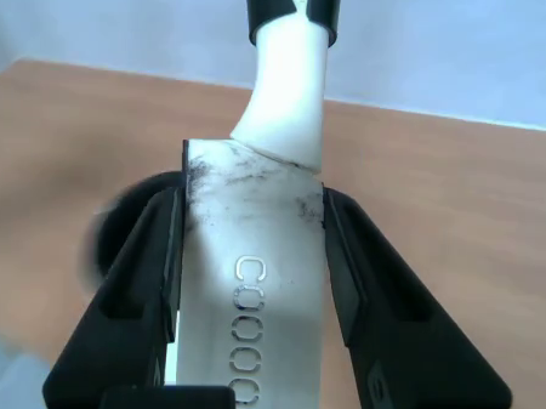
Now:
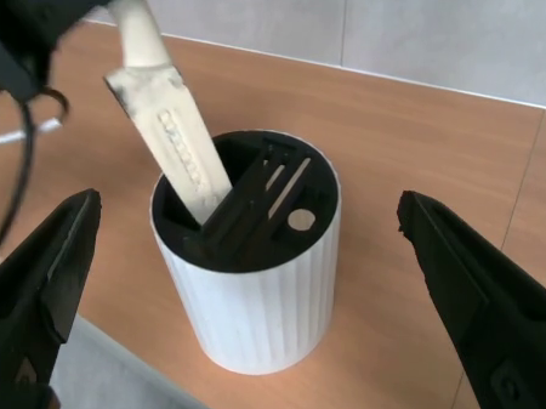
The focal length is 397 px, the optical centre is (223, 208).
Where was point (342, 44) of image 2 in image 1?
hidden
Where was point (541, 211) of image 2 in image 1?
[473, 221]
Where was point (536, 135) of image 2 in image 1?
[467, 148]
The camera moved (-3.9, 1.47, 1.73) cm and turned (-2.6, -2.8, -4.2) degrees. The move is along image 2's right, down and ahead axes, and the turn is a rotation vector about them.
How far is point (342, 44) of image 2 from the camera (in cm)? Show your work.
Same point in image 1: hidden, so can't triangulate
Estimated depth ≈ 70.2 cm
